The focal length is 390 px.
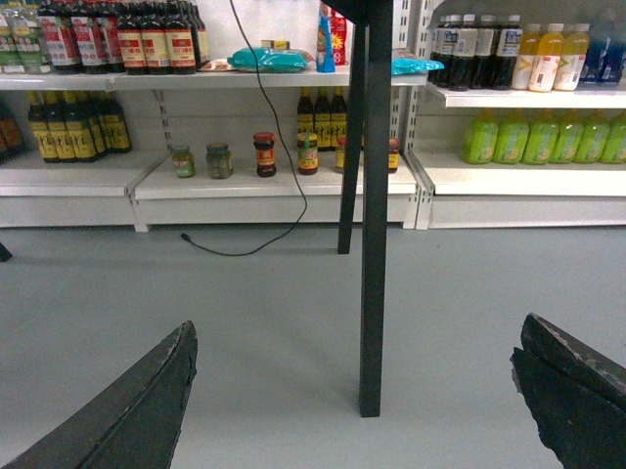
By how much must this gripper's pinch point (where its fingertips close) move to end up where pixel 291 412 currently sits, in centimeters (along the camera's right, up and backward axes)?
(-6.1, -30.6, -64.2)

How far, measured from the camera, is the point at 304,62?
1139 millimetres

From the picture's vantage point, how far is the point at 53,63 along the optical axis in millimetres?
1183

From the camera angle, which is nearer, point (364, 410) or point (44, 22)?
point (364, 410)

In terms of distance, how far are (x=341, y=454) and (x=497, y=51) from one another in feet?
3.986

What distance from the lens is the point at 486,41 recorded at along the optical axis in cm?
119.8

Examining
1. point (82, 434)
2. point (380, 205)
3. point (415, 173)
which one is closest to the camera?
point (82, 434)

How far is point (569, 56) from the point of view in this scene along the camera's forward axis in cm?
119.5

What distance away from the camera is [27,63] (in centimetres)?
117.7

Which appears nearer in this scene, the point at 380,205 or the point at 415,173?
the point at 380,205

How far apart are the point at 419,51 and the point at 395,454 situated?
1321mm

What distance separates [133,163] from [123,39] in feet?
1.461

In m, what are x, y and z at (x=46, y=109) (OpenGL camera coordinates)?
(-0.941, 0.451, -1.346)

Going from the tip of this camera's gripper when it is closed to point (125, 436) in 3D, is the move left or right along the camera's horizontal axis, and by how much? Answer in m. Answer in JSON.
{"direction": "left", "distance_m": 0.043}

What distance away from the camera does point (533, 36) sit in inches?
46.87

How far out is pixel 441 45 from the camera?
126.0 cm

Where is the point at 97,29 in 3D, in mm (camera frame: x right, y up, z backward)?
(-666, 633, -1171)

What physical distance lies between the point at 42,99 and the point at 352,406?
143.6 centimetres

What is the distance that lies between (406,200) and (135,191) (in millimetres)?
873

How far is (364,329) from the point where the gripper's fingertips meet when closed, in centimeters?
61.4

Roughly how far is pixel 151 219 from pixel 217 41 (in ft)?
2.226

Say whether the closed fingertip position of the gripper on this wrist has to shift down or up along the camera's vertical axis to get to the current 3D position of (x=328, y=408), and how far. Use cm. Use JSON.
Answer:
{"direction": "down", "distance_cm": 30.0}

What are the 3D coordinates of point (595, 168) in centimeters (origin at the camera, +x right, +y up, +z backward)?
(97.4, 25.5, -137.8)

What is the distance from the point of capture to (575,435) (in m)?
0.080

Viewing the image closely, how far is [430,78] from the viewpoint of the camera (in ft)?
4.496

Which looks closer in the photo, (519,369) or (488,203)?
(519,369)

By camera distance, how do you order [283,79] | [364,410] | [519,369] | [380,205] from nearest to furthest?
[519,369], [380,205], [364,410], [283,79]
